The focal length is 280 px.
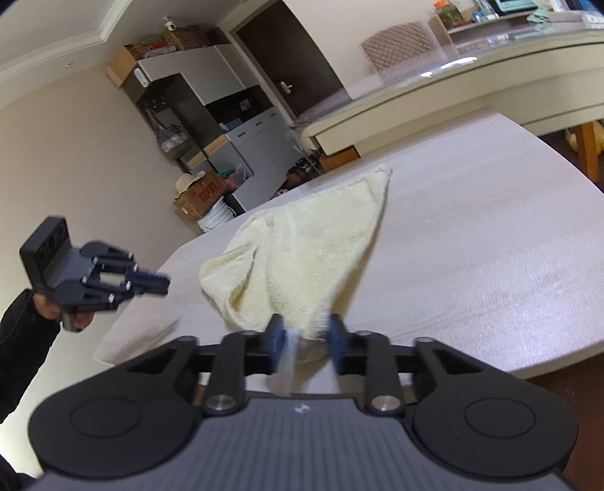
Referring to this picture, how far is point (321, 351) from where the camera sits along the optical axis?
13.9cm

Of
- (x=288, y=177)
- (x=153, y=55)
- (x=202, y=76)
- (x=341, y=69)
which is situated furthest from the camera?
(x=288, y=177)

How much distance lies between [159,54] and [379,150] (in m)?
2.697

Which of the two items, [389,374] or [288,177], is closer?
[389,374]

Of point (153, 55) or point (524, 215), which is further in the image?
point (153, 55)

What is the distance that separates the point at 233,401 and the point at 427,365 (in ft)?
0.182

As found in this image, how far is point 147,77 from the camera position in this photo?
5.791 ft

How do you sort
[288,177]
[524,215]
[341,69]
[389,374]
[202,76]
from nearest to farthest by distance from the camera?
[389,374] < [524,215] < [341,69] < [202,76] < [288,177]

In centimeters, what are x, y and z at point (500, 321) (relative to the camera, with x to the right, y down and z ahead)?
(9.5, 3.2, 10.9)

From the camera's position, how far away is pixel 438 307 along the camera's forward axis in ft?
0.460

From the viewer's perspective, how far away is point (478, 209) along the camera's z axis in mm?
176

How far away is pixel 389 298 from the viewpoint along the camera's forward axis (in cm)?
16.8

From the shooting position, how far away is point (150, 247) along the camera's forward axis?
1946 mm

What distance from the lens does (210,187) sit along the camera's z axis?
218.9cm

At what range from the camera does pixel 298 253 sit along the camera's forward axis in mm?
270

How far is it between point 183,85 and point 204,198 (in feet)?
3.906

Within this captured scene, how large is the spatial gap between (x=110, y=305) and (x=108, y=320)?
68.73 inches

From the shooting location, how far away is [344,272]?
19.0 centimetres

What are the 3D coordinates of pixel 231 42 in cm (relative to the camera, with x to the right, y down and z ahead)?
(-89.9, -265.5, 270.2)

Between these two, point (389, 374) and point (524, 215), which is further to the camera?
point (524, 215)

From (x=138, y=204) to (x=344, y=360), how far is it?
7.544 ft

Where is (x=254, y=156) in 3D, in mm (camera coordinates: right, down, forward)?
(-483, -967, 2649)

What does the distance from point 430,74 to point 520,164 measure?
21.0cm
